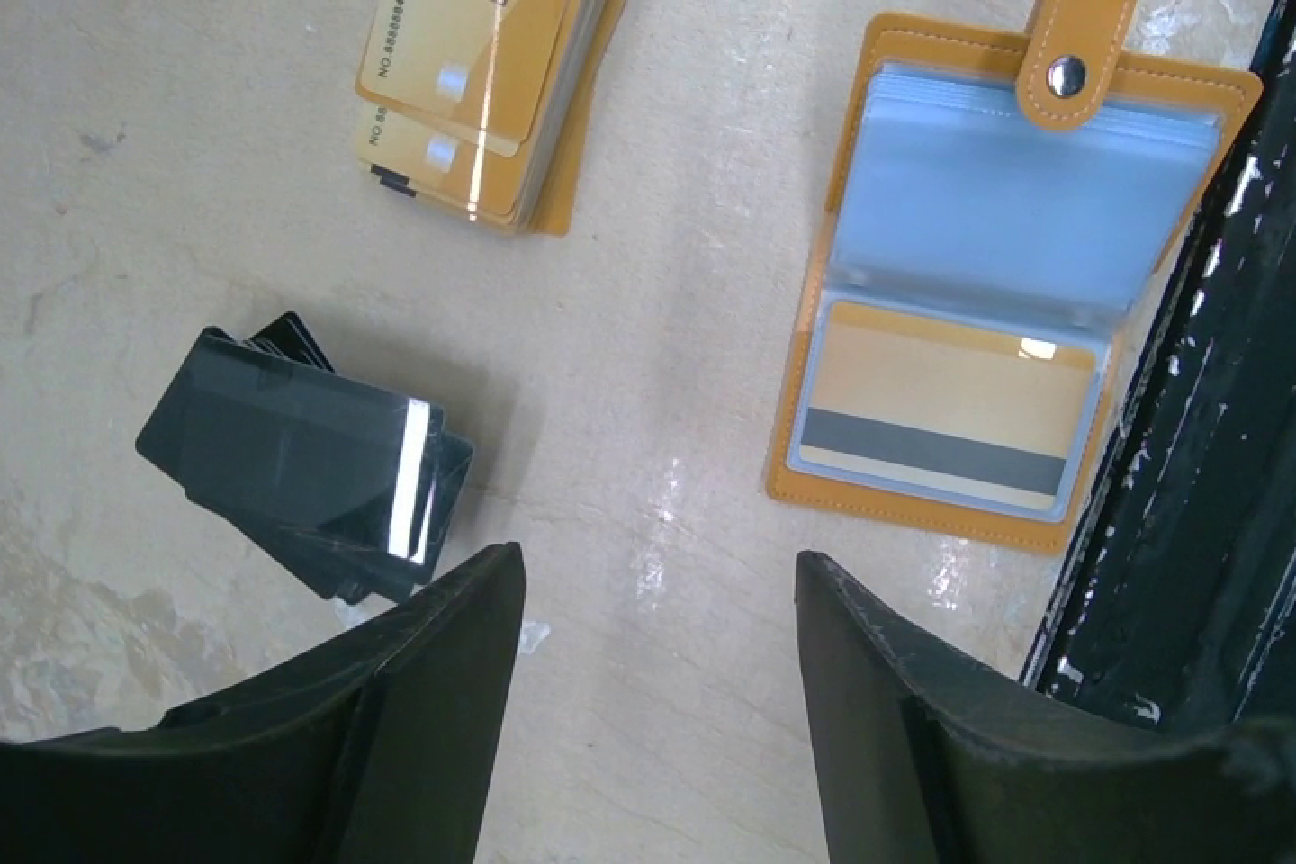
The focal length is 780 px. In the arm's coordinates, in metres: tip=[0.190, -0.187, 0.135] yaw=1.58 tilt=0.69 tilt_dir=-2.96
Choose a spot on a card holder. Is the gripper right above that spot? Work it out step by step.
Card holder: at (1012, 202)
Spot straight below the gripper: (720, 449)
Gap right in the picture: about 0.086 m
Gap up in the picture: about 0.079 m
Picture right, in the arm's axes = (cos(yaw), sin(yaw)) = (cos(1.58), sin(1.58)) = (-0.009, 1.000)
Picture up, in the arm's axes = (-sin(yaw), cos(yaw)) = (-1.000, -0.009)
Move = gap right * picture right + gap up * picture up = 0.086 * (-0.009, 1.000) + 0.079 * (-1.000, -0.009) = (-0.080, 0.085) m
New position = tip + move = (0.190, -0.187) + (-0.080, 0.085) = (0.110, -0.102) m
Length of the move = sqrt((-0.080)^2 + 0.085^2) = 0.117 m
Lined up (within 0.02 m)? 0.117 >= 0.02, so no
